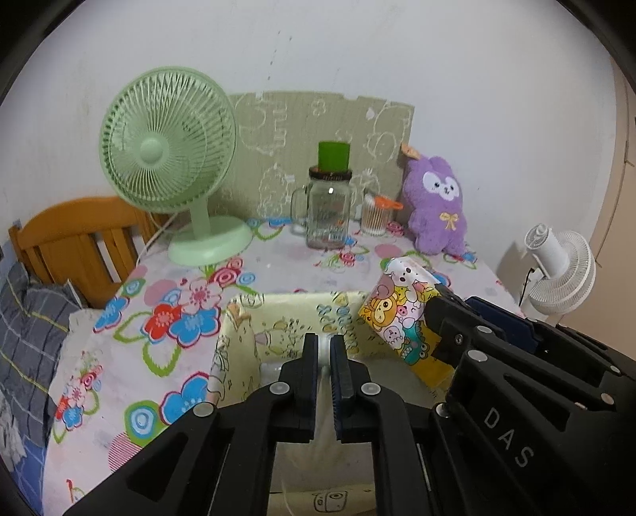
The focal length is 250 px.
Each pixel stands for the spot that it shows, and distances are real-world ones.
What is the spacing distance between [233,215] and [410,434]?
0.558m

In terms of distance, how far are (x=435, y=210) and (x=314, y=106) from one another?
31.3 cm

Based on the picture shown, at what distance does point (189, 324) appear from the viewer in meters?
0.282

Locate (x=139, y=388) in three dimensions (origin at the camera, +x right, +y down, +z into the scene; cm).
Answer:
(-20.2, 12.4, 19.7)

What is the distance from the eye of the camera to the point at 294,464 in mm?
160

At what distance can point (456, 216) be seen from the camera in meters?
0.419

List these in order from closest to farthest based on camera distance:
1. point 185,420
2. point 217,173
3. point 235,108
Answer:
point 185,420
point 217,173
point 235,108

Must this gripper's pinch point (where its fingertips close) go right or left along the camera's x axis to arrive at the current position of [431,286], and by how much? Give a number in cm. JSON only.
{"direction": "right", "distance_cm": 6.4}

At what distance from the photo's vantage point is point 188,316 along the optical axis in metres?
0.292

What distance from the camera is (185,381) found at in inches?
8.55

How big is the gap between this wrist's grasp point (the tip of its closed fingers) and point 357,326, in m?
0.087

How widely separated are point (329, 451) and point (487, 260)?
75.4cm

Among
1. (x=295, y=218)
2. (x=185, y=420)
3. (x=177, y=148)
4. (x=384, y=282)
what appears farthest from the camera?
(x=295, y=218)

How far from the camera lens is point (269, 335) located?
206mm

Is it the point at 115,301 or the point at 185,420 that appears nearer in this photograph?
the point at 185,420

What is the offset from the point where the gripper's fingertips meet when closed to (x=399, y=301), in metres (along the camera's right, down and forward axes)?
(0.048, -0.020, 0.012)

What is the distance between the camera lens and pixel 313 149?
1.490 ft

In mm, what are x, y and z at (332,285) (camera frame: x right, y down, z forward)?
(18, 12, 362)

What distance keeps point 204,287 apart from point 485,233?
731mm

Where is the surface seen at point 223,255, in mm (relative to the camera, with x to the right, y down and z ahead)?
(-167, -38, 398)

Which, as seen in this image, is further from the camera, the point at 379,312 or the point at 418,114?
the point at 418,114

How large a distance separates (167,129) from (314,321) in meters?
0.278

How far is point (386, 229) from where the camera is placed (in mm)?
513

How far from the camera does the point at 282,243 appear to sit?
44.9cm

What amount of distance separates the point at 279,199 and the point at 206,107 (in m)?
0.304

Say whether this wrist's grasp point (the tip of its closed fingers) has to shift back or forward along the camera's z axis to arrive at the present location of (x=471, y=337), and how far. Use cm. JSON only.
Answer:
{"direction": "back", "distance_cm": 4.8}

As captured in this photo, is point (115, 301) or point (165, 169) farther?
point (115, 301)
